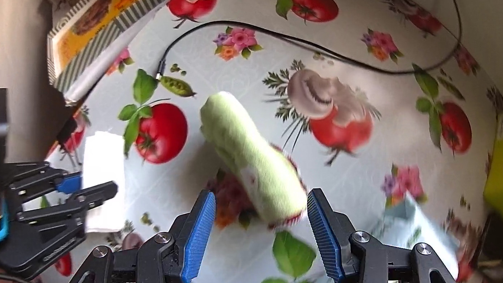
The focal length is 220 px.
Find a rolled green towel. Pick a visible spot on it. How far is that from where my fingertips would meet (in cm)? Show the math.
Where the fingertips would meet: at (261, 198), depth: about 12.9 cm
Rolled green towel: at (253, 158), depth: about 14.9 cm
Forward = object depth - fingertip depth = 14.9 - 12.9 = 2.0 cm
Right of the fingertips: about -0.5 cm
Down from the fingertips: about -2.2 cm
Total distance = sqrt(forward^2 + right^2 + down^2) = sqrt(2.0^2 + (-0.5)^2 + (-2.2)^2) = 3.0 cm
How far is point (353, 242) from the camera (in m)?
0.073
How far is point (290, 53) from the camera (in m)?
0.234
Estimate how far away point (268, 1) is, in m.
0.259
